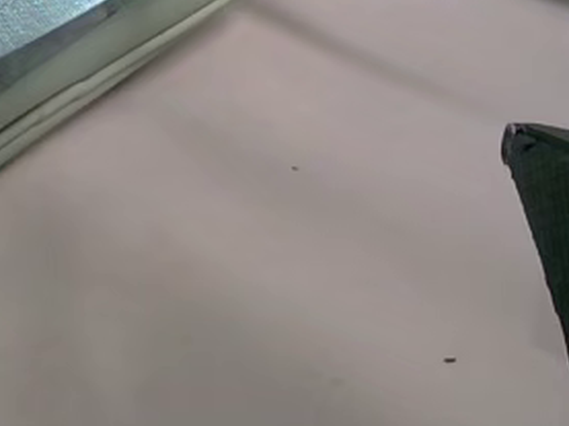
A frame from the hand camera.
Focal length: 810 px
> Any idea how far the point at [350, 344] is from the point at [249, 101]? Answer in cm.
10.1 cm
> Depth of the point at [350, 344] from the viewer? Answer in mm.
225 mm
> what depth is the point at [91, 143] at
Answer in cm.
25.8 cm
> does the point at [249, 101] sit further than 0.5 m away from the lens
nope
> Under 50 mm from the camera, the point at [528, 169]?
nope
